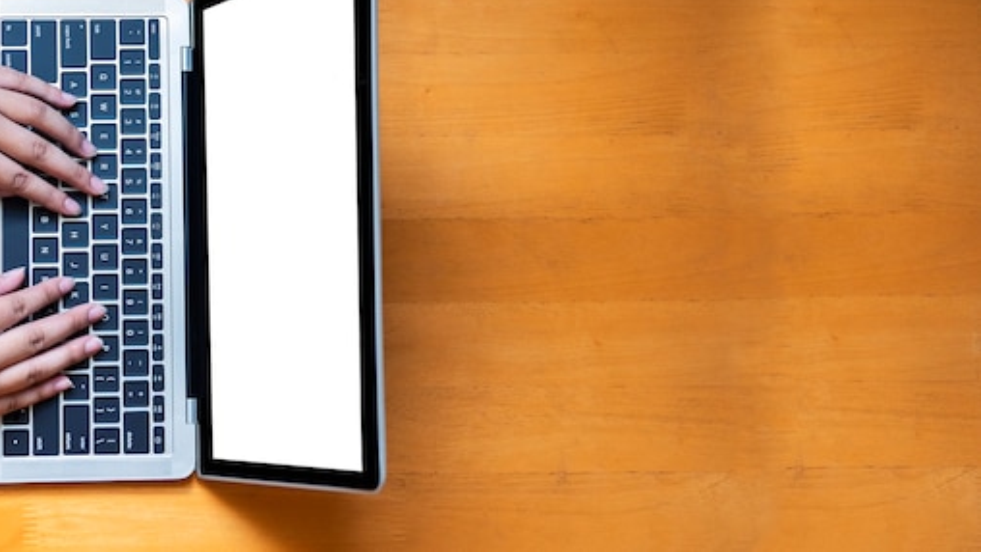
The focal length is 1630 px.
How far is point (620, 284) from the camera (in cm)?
101.9
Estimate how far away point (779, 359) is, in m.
1.021
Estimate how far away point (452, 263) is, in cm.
101.4
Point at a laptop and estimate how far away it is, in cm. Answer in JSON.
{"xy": [165, 232], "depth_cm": 98.4}
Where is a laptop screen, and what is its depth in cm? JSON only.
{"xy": [286, 222], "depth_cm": 91.1}
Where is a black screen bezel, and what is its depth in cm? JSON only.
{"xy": [365, 224], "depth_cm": 86.2}
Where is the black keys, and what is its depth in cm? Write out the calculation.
Location: (97, 238)
Edge pixels: (93, 18), (101, 454)
Size in pixels = sqrt((101 - 93)**2 + (454 - 18)**2) = 436 px
Actual size ~ 26.3 cm
Depth = focal length * actual size / size in pixels = 1630 * 26.3 / 436 = 98.3 cm
